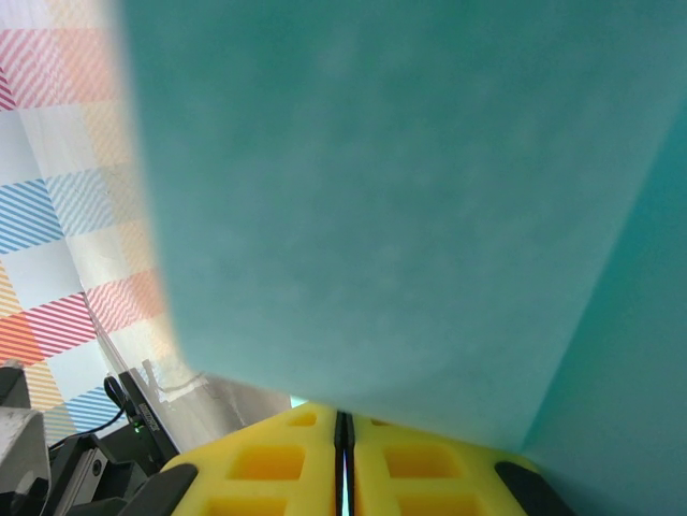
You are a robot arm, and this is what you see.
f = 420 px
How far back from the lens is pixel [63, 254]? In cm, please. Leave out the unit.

59.8

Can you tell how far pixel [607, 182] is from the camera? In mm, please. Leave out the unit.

41

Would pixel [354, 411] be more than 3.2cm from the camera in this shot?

yep

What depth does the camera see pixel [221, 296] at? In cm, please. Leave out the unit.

6.5

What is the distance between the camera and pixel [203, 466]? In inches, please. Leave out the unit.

2.5

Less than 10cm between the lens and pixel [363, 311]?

yep

